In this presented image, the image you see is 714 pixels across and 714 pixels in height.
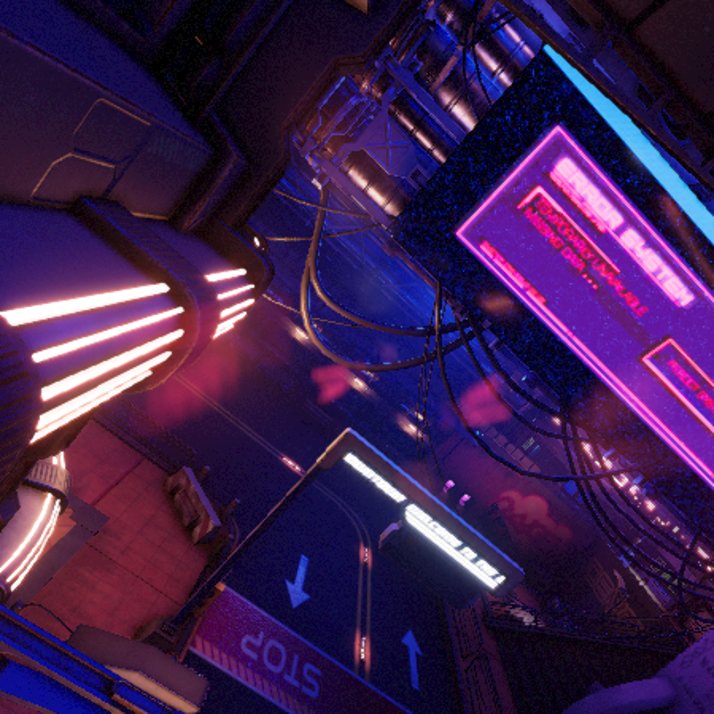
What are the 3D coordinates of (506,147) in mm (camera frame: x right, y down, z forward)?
(2742, -3779, 9308)

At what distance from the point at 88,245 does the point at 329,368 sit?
31.7m

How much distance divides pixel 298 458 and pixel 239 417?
11.9 ft

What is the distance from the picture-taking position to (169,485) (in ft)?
55.4

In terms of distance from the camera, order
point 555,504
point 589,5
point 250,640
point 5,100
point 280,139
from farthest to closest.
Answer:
point 555,504 → point 250,640 → point 280,139 → point 589,5 → point 5,100

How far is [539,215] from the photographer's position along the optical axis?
9.64 meters

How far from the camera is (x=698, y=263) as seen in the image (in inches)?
364

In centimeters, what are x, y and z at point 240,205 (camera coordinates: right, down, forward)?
(-99, -130, 462)

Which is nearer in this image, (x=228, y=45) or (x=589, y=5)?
(x=589, y=5)

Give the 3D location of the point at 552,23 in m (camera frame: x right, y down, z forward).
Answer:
(3.36, -5.66, 8.82)

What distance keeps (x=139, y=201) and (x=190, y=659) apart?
41.9 ft

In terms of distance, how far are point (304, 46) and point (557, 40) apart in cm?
198

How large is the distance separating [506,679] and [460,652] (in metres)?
3.13

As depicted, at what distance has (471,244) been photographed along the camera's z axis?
33.4 feet

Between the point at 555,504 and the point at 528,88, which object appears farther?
the point at 555,504

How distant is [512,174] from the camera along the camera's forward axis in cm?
947

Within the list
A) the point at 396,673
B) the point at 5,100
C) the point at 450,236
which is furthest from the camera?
the point at 396,673

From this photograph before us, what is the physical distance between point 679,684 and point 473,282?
16.9 m

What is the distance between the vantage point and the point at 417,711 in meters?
16.5

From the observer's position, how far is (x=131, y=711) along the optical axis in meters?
2.72

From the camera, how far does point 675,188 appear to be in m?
8.87

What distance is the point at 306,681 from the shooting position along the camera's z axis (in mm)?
14452

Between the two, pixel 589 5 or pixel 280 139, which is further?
pixel 280 139
